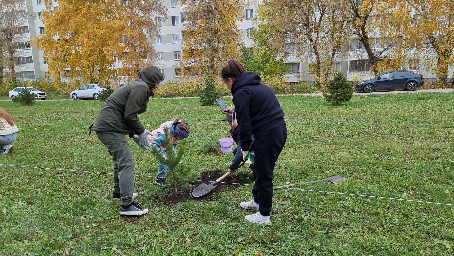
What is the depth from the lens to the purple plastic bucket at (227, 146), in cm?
504.3
